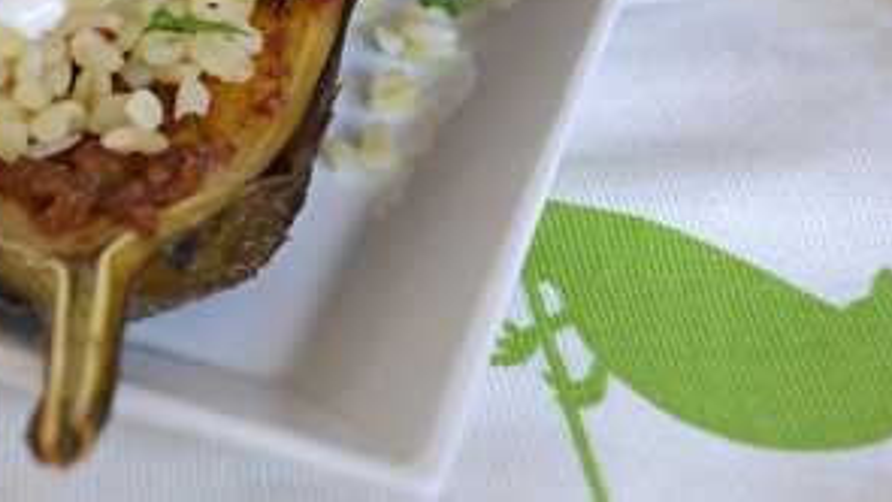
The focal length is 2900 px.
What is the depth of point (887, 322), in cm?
48.5
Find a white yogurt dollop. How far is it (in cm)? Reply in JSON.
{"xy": [7, 4], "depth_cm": 47.4}
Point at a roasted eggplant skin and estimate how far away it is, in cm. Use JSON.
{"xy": [291, 170], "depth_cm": 47.4}
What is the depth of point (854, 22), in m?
0.55
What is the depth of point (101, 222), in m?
0.46
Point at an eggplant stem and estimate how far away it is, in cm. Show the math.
Position in the image: (83, 352)
Endpoints: (55, 464), (122, 237)
Size in pixels = sqrt((122 - 55)^2 + (464 - 237)^2) = 237 px
Physical size ≈ 3.5 cm
Depth = focal length * physical size / size in pixels = 2900 * 3.5 / 237 = 42.8 cm
